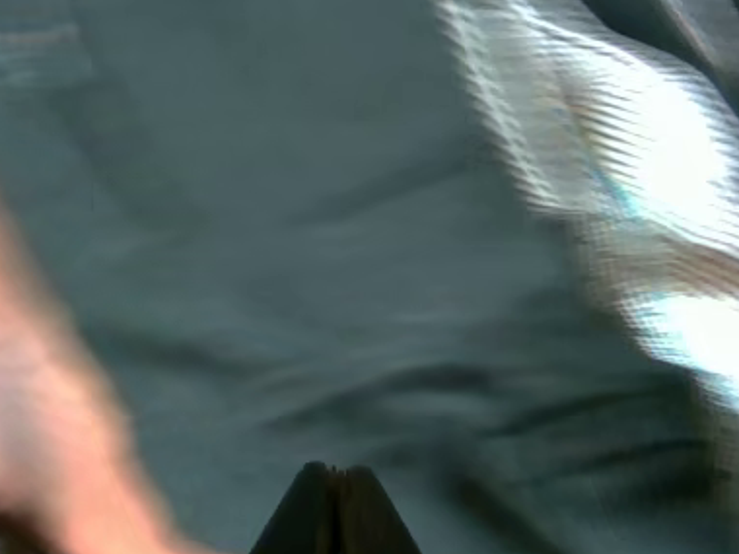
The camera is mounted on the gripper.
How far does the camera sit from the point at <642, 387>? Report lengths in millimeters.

Looks like 171 mm.

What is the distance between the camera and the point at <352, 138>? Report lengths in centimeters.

It's 19 cm away.

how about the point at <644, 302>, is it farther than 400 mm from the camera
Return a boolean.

false

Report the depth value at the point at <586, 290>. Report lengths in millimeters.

It's roughly 170 mm from the lens.

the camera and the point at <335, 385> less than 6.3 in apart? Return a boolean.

false

